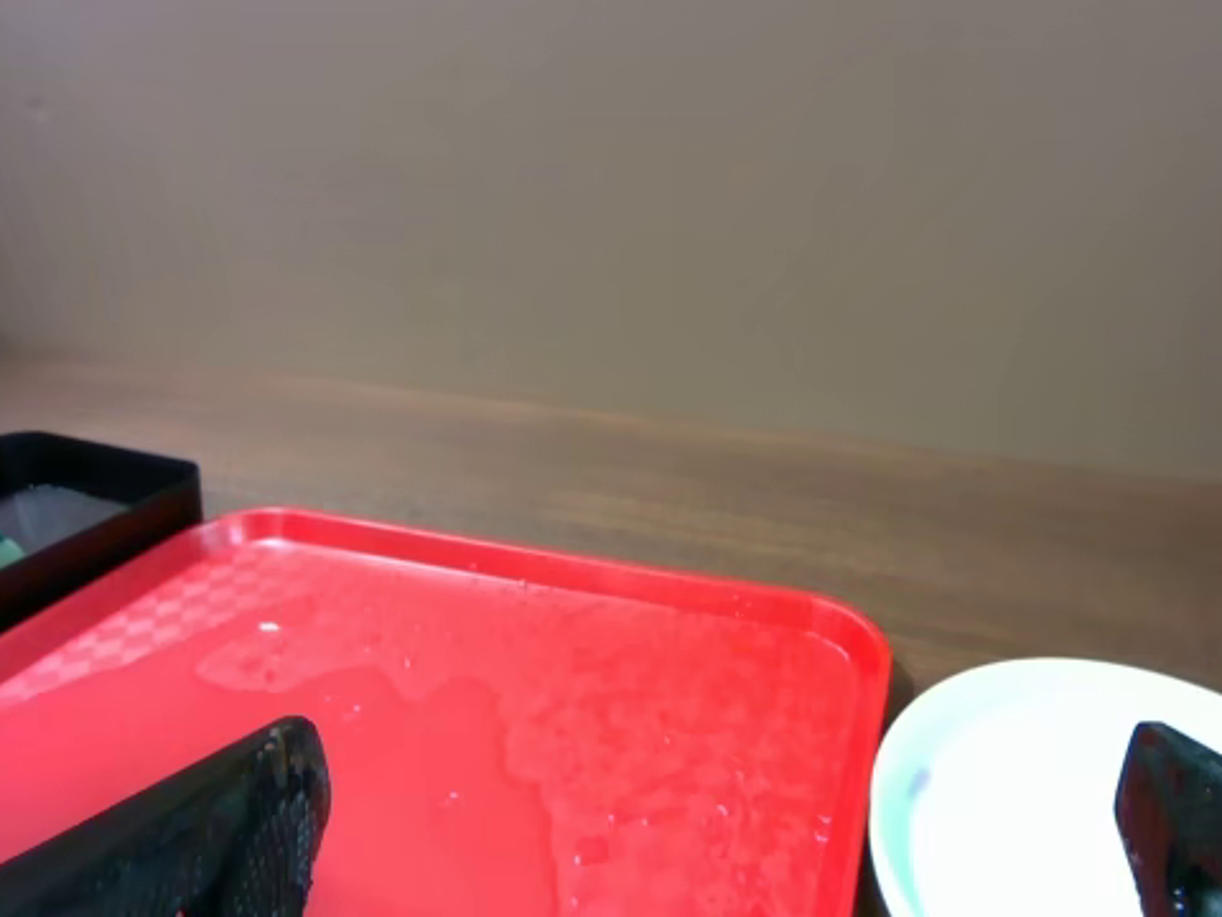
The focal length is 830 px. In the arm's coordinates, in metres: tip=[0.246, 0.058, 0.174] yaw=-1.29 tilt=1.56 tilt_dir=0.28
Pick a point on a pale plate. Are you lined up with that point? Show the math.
Pale plate: pixel (994, 831)
Where the gripper would land if it went straight down: below the image
Error right in the image ≈ 0.099 m
Error up in the image ≈ 0.144 m
Image right, in the arm's axes = (cos(yaw), sin(yaw)) = (cos(-1.29), sin(-1.29)) = (0.277, -0.961)
Image up, in the arm's axes = (-sin(yaw), cos(yaw)) = (0.961, 0.277)
Move = error right × image right + error up × image up = 0.099 × (0.277, -0.961) + 0.144 × (0.961, 0.277) = (0.166, -0.055) m
Goal = tip + move = (0.246, 0.058) + (0.166, -0.055) = (0.412, 0.003) m
Length of the move = √(0.166² + (-0.055)²) = 0.175 m
Lined up (within 0.02 m)? 0.175 ≥ 0.02, so no
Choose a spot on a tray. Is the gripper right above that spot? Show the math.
Tray: pixel (596, 722)
Where the gripper would land if it went straight down: below the image
Error right in the image ≈ -0.055 m
Error up in the image ≈ 0.199 m
Image right, in the arm's axes = (cos(yaw), sin(yaw)) = (cos(-1.29), sin(-1.29)) = (0.277, -0.961)
Image up, in the arm's axes = (-sin(yaw), cos(yaw)) = (0.961, 0.277)
Move = error right × image right + error up × image up = -0.055 × (0.277, -0.961) + 0.199 × (0.961, 0.277) = (0.176, 0.108) m
Goal = tip + move = (0.246, 0.058) + (0.176, 0.108) = (0.422, 0.166) m
Length of the move = √(0.176² + 0.108²) = 0.206 m
Lined up (within 0.02 m)? 0.206 ≥ 0.02, so no
